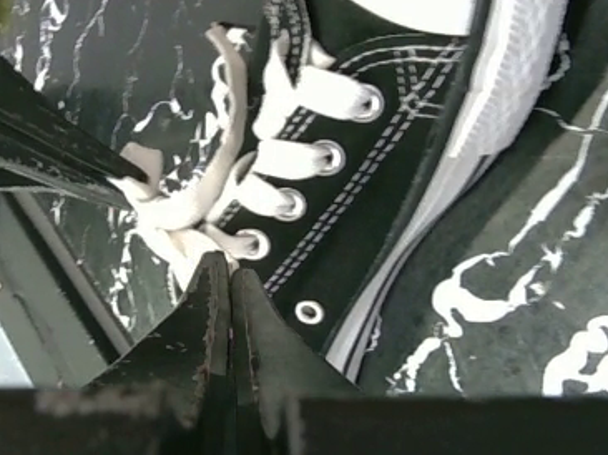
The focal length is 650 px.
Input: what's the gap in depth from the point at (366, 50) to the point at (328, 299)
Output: From the camera, the point at (328, 299) is more distant than the point at (366, 50) by 4.9cm.
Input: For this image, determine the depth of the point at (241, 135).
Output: The point at (241, 135) has a depth from the camera of 19.6cm.
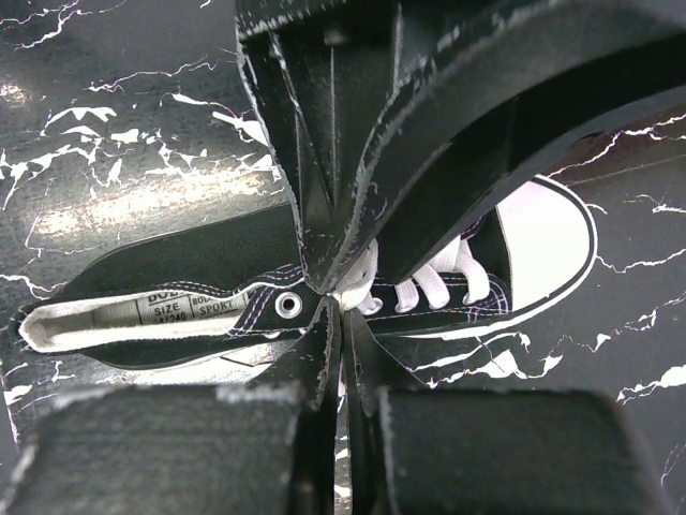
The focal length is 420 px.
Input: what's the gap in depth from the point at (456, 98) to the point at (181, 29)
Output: From the camera, the point at (181, 29) is more distant than the point at (456, 98) by 17.3cm.
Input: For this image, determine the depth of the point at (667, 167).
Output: The point at (667, 167) has a depth from the camera of 25.5cm.
